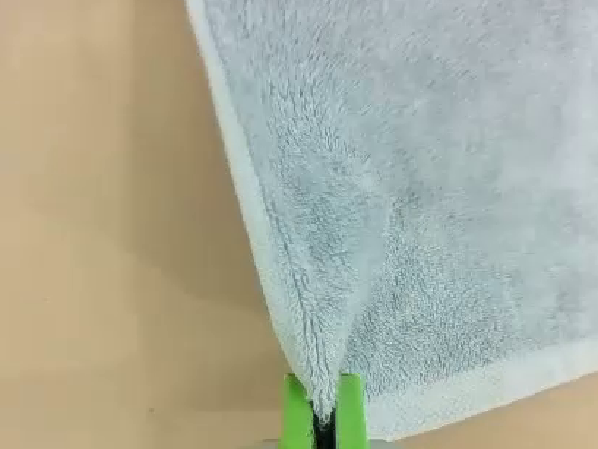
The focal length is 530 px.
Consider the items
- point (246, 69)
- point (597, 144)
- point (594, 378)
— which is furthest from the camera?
point (594, 378)

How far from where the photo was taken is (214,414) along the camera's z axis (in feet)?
0.705

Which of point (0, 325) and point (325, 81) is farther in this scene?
point (0, 325)

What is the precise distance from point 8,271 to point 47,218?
0.030m

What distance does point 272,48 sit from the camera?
0.558 ft

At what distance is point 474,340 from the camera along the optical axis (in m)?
0.200

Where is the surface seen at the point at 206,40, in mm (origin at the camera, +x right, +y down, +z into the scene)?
(-30, -61, 167)

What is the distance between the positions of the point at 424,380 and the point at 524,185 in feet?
0.282

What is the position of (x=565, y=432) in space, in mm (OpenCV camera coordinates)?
(138, 104, 235)

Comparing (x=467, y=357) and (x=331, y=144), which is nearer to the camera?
(x=331, y=144)

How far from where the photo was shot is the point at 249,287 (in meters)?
0.204

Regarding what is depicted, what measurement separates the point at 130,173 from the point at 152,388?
3.53 inches

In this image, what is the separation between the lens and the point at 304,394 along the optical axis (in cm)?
13.2

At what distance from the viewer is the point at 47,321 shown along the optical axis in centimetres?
20.0

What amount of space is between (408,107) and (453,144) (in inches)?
0.85

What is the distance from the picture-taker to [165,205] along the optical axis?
0.195 m

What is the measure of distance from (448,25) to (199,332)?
15.0 cm

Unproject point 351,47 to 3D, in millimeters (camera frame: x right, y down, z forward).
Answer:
(18, -61, 174)

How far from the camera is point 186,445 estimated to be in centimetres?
21.7

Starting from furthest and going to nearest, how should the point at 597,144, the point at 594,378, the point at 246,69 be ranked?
1. the point at 594,378
2. the point at 597,144
3. the point at 246,69

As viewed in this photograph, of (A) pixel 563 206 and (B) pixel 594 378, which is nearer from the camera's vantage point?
(A) pixel 563 206

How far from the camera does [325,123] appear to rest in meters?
0.176
